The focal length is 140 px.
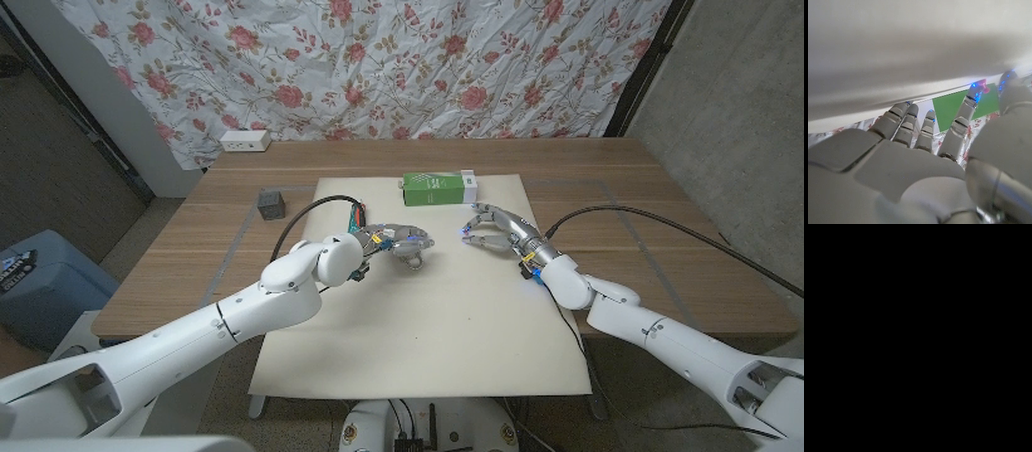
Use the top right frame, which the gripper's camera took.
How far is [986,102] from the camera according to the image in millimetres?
304

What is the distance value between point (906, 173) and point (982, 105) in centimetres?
28.4

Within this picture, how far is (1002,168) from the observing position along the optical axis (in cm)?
4.6

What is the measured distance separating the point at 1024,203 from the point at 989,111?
0.295 m

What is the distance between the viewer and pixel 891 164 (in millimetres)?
63

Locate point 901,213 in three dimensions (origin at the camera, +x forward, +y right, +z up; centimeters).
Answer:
(5.1, -0.7, -3.5)

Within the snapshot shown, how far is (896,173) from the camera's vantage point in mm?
60

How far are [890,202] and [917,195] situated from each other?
1.0cm

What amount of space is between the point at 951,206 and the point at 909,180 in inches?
0.78

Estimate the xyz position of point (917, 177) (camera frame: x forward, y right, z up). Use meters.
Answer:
(0.060, -0.001, -0.026)

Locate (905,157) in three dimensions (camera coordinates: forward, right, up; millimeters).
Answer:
(66, -7, -20)

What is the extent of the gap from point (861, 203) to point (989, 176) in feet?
0.152

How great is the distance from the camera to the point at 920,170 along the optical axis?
0.203ft

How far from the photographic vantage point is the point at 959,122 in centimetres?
11.8

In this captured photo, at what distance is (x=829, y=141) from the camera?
0.067 m

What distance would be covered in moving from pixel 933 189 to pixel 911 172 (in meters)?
0.012

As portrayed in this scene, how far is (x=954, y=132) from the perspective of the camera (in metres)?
0.114

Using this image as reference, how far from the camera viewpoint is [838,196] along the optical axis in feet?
0.167
